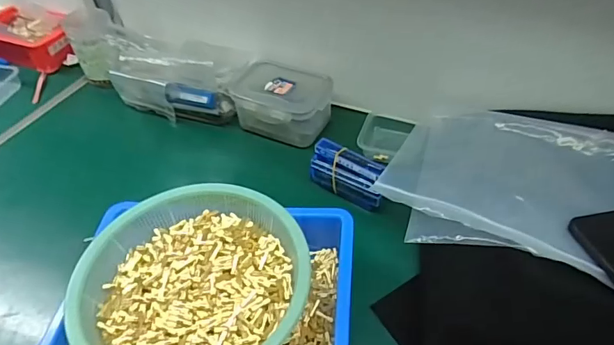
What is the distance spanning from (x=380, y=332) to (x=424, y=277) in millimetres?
68

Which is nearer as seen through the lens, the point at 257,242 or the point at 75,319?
the point at 75,319

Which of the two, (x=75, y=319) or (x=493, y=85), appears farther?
(x=493, y=85)

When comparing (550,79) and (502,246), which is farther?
(550,79)

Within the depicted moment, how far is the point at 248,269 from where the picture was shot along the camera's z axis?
0.392 meters

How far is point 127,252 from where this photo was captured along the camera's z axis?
429 mm

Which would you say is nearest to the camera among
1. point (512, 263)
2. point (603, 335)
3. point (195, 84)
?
point (603, 335)

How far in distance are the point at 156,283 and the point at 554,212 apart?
38.1 cm

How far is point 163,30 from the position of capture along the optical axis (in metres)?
0.708

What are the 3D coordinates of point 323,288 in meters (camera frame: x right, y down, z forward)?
(0.017, 0.115, 0.449)

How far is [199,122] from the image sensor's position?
664 mm

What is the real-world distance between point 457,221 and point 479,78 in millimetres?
242

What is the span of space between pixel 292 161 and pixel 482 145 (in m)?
0.269

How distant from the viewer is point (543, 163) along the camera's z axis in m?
0.475

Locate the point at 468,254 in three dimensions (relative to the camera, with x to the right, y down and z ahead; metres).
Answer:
(0.152, 0.078, 0.414)

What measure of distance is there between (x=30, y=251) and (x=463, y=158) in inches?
19.71

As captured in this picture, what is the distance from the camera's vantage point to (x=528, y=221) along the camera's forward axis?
43.2cm

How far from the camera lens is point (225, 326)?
1.169 feet

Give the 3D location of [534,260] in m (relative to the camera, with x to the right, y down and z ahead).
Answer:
(0.209, 0.081, 0.398)

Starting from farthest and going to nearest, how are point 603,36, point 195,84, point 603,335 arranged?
1. point 195,84
2. point 603,36
3. point 603,335

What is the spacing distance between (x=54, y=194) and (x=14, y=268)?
0.106m

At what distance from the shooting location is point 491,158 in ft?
1.645

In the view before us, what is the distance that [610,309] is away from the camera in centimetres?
35.0
